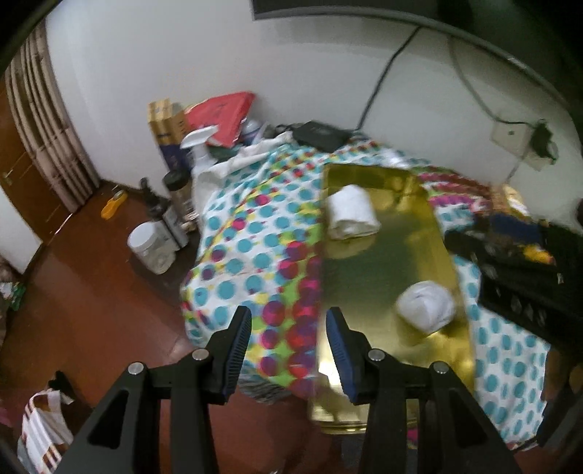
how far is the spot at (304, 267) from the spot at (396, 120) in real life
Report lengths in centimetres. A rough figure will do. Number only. 39
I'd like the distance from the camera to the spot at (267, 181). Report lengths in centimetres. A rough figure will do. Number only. 38
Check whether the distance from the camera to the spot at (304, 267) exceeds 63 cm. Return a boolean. False
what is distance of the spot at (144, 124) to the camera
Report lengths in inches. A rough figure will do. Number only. 30
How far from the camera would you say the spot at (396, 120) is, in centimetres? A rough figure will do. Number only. 39
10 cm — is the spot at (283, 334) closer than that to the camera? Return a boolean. False
